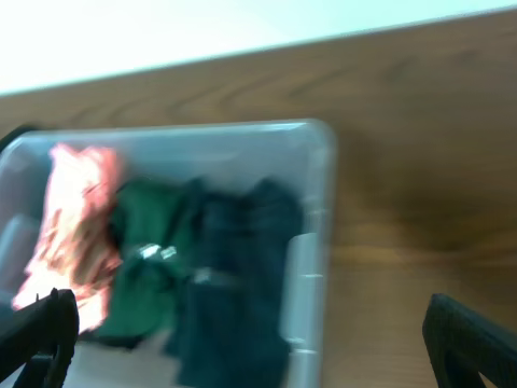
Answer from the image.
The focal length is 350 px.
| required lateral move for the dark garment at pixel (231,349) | left |
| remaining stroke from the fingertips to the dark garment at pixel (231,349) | 15 centimeters |
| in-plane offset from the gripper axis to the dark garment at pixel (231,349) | left by 2 centimeters, down by 18 centimeters |
